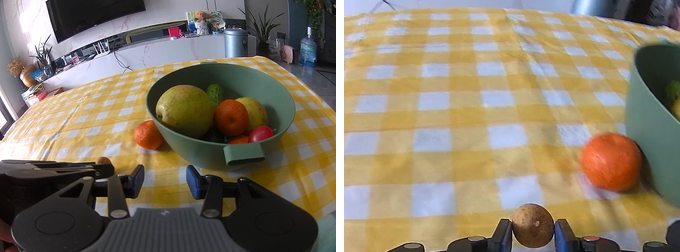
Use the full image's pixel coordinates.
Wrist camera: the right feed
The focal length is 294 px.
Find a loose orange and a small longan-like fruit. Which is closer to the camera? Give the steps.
Loose orange: pixel (610, 162), depth ≈ 19.9 cm
Small longan-like fruit: pixel (533, 225), depth ≈ 14.5 cm
Compare the depths: 14.5 < 19.9
Closer to the camera: small longan-like fruit
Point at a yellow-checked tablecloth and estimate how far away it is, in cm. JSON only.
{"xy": [397, 114], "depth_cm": 24.0}
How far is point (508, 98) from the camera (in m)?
0.281
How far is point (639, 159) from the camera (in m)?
0.204
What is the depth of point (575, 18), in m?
0.485
